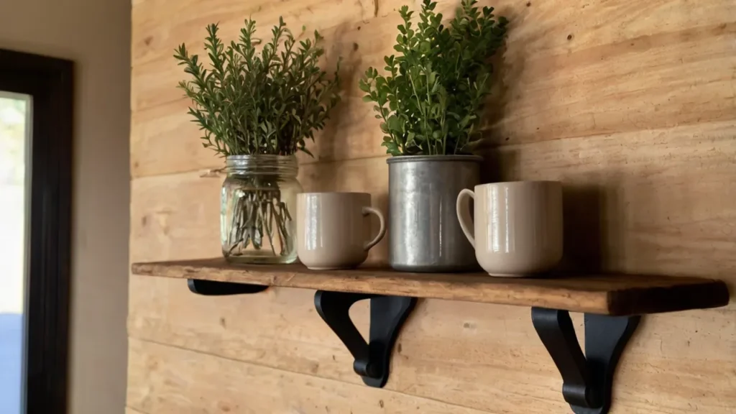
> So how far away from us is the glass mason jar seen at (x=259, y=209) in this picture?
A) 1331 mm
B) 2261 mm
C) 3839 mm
A
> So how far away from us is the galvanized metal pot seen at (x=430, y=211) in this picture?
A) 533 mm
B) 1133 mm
B
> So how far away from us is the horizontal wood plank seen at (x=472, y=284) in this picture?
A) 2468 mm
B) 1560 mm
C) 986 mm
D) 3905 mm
C
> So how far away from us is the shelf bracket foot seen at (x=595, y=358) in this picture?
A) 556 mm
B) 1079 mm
B
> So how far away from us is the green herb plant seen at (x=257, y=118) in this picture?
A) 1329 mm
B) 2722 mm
A
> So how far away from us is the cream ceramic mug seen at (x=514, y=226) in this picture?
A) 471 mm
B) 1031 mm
B
